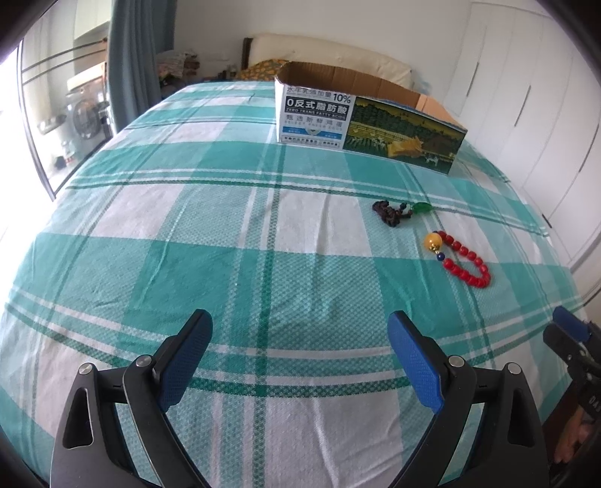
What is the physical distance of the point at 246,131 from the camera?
0.290 metres

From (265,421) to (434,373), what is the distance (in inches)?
3.25

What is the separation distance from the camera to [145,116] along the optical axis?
329mm

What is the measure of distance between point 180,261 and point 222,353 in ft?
0.231

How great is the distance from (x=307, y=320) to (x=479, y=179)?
43.5 cm

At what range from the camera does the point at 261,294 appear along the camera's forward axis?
0.457 feet

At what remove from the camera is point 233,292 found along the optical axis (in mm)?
138

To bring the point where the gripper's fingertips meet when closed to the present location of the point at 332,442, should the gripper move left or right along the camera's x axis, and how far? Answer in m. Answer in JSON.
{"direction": "right", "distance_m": 0.018}

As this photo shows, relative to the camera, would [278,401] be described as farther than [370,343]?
No

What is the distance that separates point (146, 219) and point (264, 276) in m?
0.116

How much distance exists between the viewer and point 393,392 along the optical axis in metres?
0.107

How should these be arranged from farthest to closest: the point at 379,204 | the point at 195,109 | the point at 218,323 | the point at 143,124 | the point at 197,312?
the point at 195,109, the point at 143,124, the point at 379,204, the point at 218,323, the point at 197,312

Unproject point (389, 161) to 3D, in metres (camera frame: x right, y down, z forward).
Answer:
(0.126, -0.122, 0.289)

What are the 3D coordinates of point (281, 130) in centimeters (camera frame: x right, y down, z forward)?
(-2.1, -14.8, 26.2)

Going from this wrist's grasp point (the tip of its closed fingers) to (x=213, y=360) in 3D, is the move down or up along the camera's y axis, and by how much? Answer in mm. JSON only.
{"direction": "down", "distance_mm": 25}

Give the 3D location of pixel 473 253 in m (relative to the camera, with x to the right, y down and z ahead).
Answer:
(0.173, 0.005, 0.182)

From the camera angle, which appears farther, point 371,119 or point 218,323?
point 371,119

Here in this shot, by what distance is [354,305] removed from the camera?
14.3cm

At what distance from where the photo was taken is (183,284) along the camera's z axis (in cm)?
13.5

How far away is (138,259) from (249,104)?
1.248ft

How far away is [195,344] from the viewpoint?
8.7cm

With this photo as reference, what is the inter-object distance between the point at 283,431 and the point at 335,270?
10.8cm

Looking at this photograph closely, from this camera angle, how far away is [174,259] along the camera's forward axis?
5.74 inches

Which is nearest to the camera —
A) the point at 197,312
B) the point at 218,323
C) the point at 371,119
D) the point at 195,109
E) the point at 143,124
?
the point at 197,312

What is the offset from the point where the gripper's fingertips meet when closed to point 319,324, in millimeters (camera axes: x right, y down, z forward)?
(12, 10, 0)

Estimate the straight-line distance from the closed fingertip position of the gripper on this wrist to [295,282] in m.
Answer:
0.022

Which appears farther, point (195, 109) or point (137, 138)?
point (195, 109)
